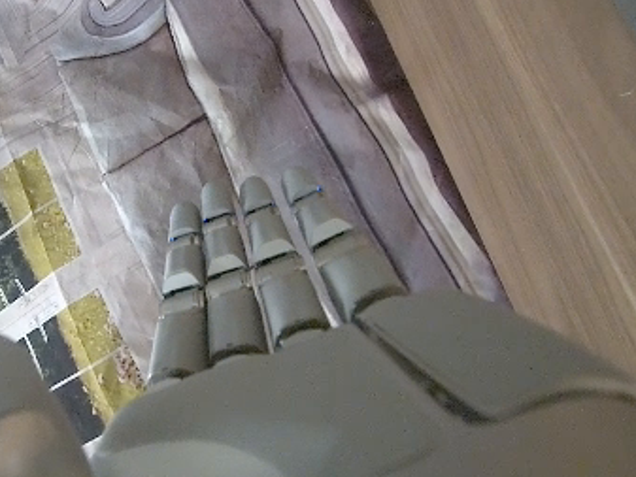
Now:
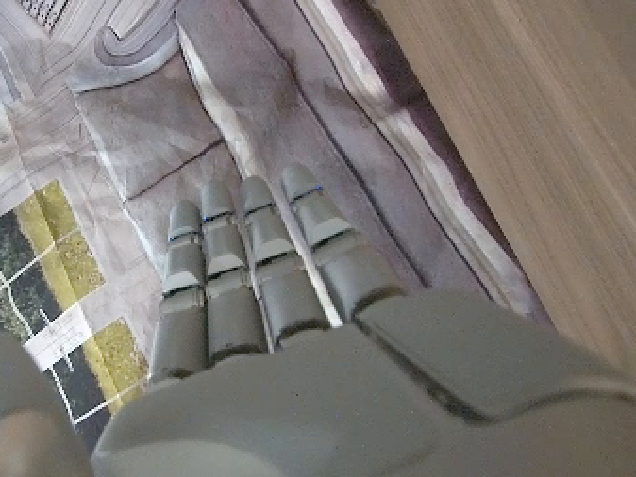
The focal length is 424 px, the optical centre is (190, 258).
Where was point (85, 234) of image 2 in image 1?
[63, 205]
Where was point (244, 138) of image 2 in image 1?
[226, 116]
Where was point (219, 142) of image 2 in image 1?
[201, 119]
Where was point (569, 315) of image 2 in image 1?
[529, 304]
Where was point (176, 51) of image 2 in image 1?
[163, 24]
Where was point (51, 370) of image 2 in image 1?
[25, 339]
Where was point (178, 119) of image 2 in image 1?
[161, 94]
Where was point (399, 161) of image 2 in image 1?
[377, 146]
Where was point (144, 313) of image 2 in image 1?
[119, 287]
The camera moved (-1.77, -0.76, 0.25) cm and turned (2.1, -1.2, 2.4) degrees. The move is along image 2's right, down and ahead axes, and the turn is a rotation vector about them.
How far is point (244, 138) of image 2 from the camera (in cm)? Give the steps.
In image 1: (226, 116)
Lens distortion: small, but non-square pixels can throw off triangulation
Estimated depth ~ 52.8 cm
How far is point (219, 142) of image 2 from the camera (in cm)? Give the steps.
In image 1: (201, 119)
Lens distortion: small, but non-square pixels can throw off triangulation
Estimated depth ~ 52.7 cm
